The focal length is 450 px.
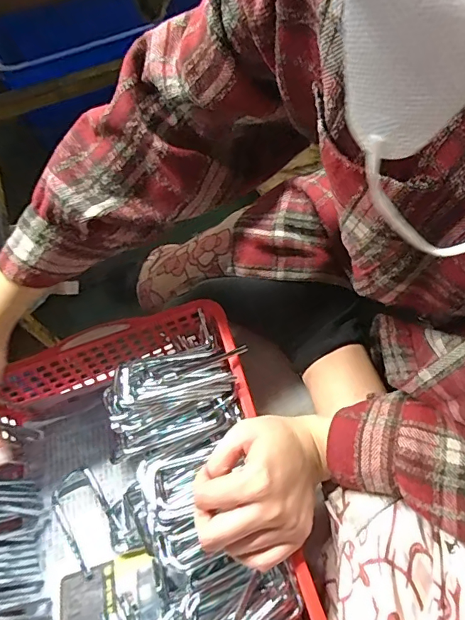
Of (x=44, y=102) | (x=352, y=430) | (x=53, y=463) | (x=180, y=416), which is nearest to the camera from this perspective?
(x=352, y=430)

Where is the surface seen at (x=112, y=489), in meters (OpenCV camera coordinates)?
(-0.115, 0.174, 0.501)

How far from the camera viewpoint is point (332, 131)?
25.5cm

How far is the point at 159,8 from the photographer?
393 millimetres

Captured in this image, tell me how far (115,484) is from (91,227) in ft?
0.89

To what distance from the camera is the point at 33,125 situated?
3.671 ft

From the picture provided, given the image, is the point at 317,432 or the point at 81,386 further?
the point at 81,386

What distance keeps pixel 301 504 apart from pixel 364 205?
235 mm

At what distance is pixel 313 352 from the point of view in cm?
49.0

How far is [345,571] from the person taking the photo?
379 mm

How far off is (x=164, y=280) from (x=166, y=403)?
22.3 cm

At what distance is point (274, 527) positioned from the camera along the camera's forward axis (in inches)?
14.08

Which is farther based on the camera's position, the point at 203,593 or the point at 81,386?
the point at 81,386

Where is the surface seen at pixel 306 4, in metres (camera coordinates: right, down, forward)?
(0.039, -0.164, 0.217)

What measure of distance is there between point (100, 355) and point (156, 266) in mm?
187

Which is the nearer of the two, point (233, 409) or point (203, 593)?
point (203, 593)

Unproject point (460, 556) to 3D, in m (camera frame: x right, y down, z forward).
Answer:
(0.172, 0.181, 0.347)

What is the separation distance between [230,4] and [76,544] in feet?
1.61

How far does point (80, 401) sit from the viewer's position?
0.52 metres

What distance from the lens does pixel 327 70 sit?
225 millimetres

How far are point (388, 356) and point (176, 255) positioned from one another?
0.33m

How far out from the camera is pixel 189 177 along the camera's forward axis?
1.247 ft

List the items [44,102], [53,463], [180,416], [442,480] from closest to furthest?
[442,480] < [180,416] < [53,463] < [44,102]
